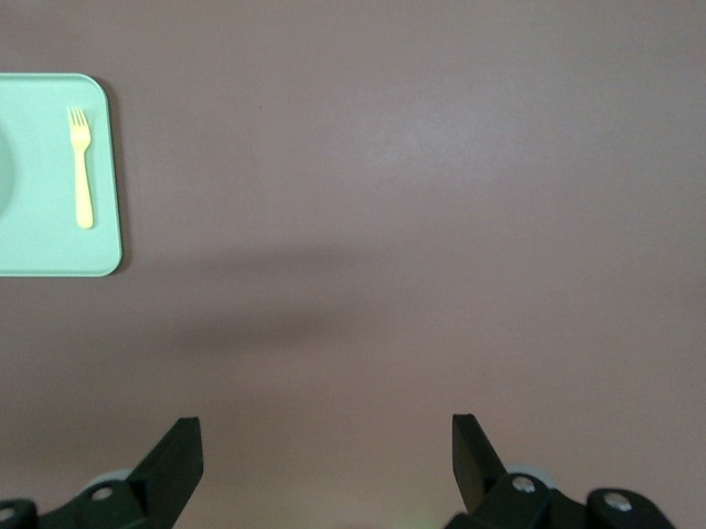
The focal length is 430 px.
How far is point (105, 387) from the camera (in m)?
0.63
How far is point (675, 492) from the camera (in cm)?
63.8
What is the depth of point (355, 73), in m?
0.54
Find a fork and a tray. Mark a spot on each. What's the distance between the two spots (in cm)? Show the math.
Fork: pixel (79, 129), depth ≈ 55.5 cm
Tray: pixel (42, 243), depth ≈ 58.8 cm
Gap in the image plane ≈ 16.5 cm
Depth gap = 58.8 − 55.5 = 3.3 cm
Total distance = √(gap in the image plane² + depth gap²) = √(16.5² + 3.3²) = 16.8 cm
